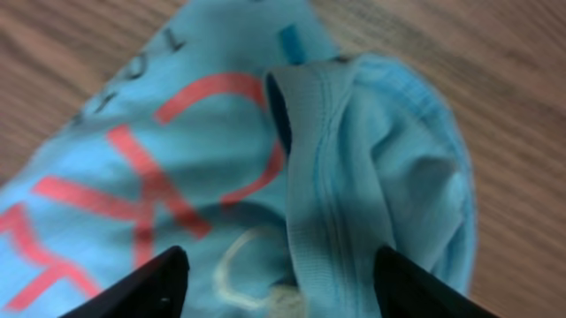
Give me the depth of the point at [422, 239]. Answer in centimetres. Answer: 11.2 cm
Need depth of the point at [247, 170] from the camera. Answer in centimetres. Answer: 12.1 cm
How much distance separates the camera from the point at [510, 198], in centimetres? Answer: 16.3 cm
Which lies at a shorter distance from the camera: the point at [451, 292] or the point at [549, 81]? Answer: the point at [451, 292]
